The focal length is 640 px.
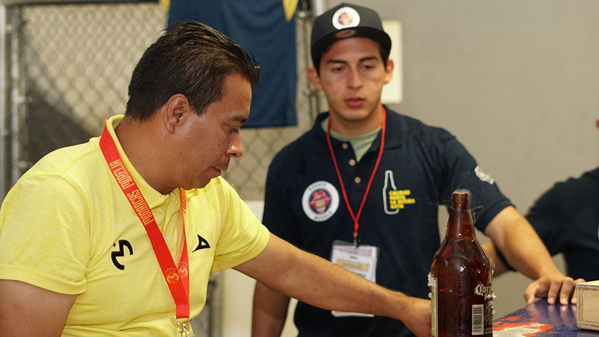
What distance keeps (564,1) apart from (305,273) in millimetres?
2013

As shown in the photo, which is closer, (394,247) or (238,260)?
(238,260)

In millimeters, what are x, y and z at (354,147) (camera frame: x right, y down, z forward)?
(178, -67, 2072)

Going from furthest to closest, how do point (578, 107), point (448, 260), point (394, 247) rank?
point (578, 107)
point (394, 247)
point (448, 260)

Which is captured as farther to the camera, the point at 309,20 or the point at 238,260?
the point at 309,20

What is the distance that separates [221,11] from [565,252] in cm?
187

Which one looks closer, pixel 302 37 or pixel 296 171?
pixel 296 171

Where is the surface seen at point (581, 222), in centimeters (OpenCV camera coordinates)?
(91, 18, 208)

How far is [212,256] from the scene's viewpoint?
1.42 metres

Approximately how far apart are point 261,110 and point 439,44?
35.8 inches

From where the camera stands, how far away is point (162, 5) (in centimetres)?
327

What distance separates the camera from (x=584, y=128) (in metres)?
2.88

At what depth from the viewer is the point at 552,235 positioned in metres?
2.14

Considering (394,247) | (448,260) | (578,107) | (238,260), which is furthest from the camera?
(578,107)

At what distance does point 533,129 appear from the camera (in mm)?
2945

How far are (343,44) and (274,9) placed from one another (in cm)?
111

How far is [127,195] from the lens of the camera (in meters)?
1.21

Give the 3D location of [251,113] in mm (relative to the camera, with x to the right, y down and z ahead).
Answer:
(-230, -266, 3088)

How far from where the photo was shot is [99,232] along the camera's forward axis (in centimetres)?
116

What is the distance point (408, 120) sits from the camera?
6.87ft

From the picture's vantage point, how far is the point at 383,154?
6.60 ft

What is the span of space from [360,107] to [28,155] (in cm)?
240

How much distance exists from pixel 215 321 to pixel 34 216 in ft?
7.23
